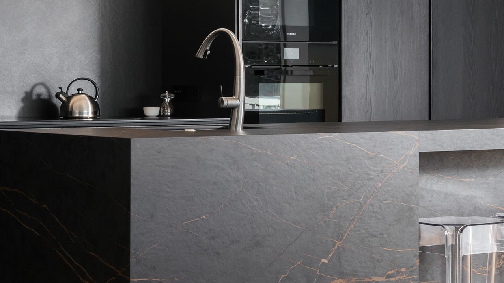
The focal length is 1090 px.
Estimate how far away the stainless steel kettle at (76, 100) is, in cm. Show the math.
Opposite edges: (54, 95), (99, 95)
Physical size: about 21.3 cm
Size in pixels = 99 - 54 = 45 px
Distance = focal length * physical size / size in pixels = 1090 * 21.3 / 45 = 515.9 cm
